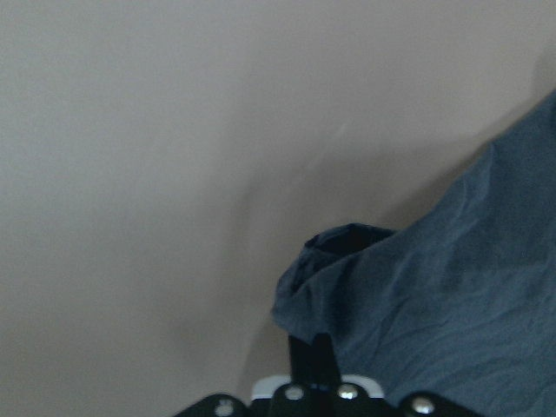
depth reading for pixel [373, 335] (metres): 0.199
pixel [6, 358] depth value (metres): 0.182
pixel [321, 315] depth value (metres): 0.166
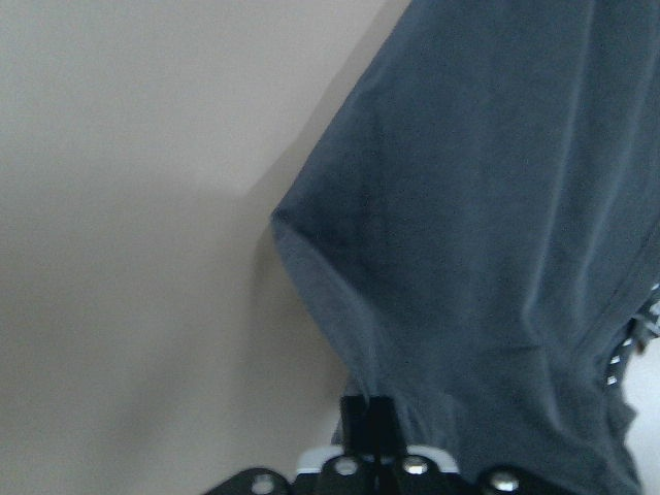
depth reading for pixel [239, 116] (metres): 0.203
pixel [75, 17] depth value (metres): 0.177
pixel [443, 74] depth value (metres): 0.217
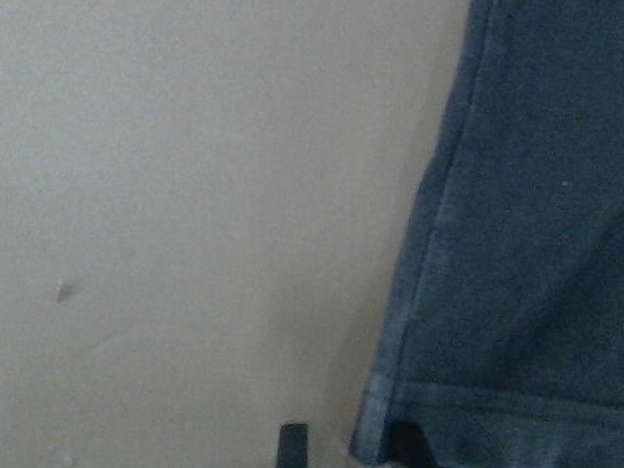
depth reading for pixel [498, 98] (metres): 0.157
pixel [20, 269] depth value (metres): 0.146
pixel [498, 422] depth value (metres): 0.158
